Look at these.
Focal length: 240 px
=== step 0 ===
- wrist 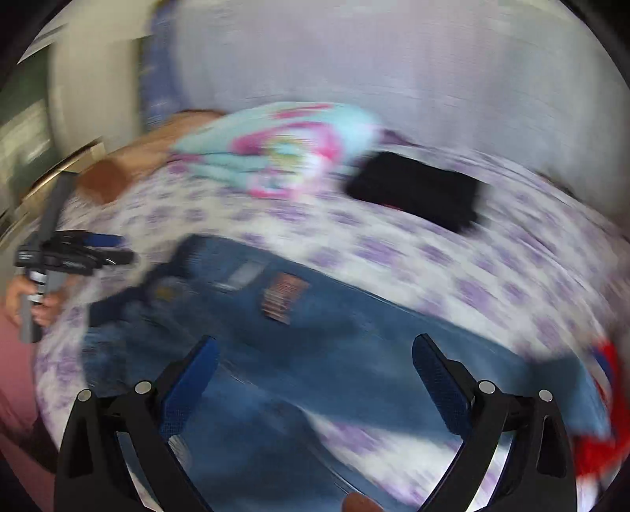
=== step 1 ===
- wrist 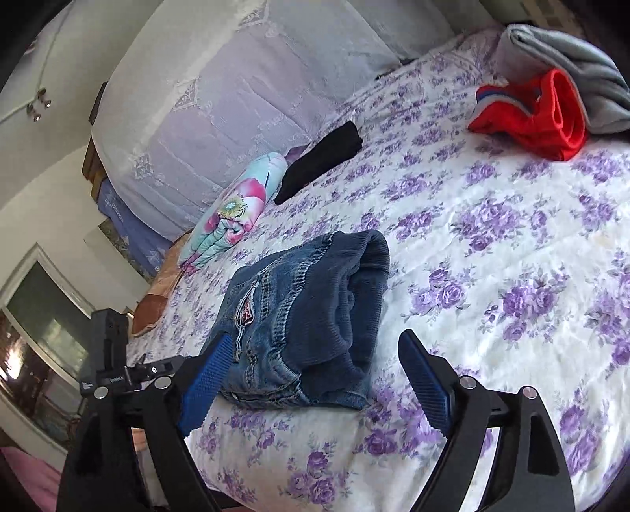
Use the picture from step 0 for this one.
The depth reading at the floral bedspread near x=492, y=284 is 28.2 centimeters.
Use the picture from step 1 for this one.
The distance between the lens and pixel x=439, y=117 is 39.0 centimeters.
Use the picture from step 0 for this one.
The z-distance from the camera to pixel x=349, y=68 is 49.0 centimeters.
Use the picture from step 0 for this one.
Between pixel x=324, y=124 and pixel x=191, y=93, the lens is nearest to pixel x=324, y=124.
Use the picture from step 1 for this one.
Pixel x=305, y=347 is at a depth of 14.4 centimeters.
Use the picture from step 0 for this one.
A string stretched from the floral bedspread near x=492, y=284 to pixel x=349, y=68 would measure 62.6 centimeters.
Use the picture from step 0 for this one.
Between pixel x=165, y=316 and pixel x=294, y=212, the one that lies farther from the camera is pixel x=294, y=212.
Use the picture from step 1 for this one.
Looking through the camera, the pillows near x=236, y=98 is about 71.4 centimeters away.
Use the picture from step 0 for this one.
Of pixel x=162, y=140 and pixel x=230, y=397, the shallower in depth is pixel x=230, y=397.
